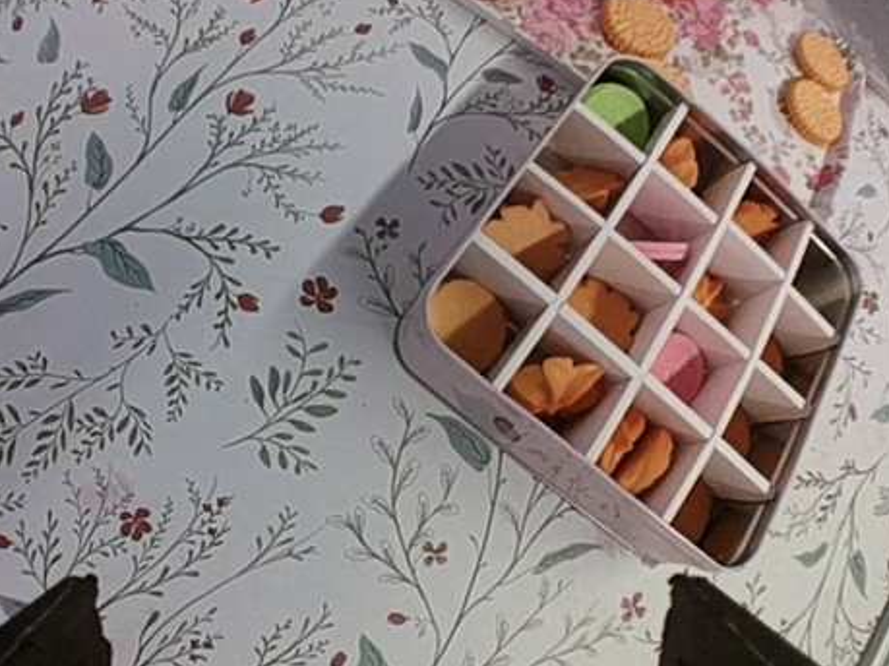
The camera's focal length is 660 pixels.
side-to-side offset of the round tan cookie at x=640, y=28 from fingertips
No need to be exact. 15cm to the right, roughly.
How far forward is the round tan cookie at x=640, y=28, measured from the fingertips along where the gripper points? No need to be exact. 32cm more.
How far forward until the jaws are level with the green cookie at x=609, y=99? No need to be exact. Close to 26cm.
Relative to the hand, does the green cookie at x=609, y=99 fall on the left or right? Going by the photo, right.
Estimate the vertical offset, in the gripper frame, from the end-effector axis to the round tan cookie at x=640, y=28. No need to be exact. Roughly 8cm up.
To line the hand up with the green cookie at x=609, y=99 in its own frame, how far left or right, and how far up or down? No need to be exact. Move 11cm to the right and 4cm up.
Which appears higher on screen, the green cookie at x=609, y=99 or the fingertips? In the image, the green cookie at x=609, y=99 appears higher than the fingertips.
